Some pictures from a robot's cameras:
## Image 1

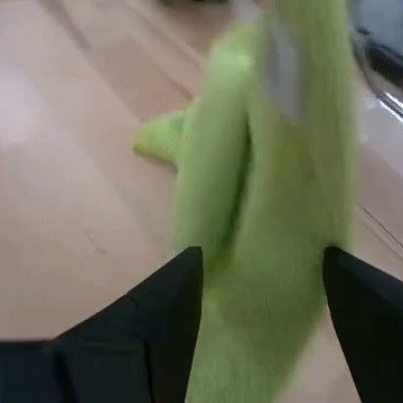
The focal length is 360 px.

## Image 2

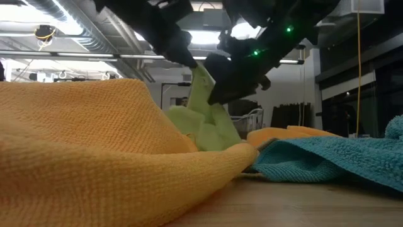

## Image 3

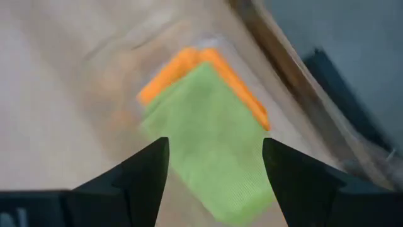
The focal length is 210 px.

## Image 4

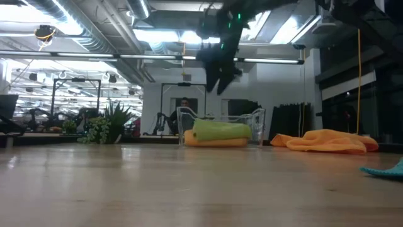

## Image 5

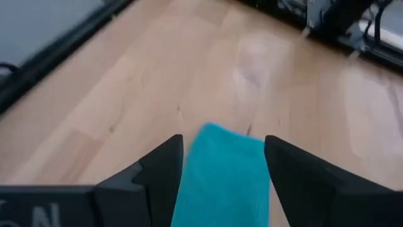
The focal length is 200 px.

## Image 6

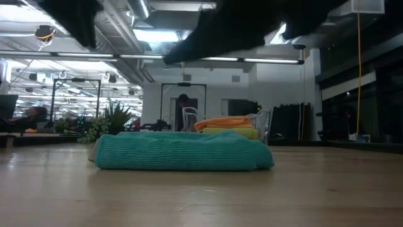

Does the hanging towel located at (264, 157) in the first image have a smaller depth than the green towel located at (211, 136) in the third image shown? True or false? True
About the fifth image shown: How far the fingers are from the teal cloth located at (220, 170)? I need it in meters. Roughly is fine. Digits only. 0.10
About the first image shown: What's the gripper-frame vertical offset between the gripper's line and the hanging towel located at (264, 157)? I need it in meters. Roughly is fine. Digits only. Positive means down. -0.03
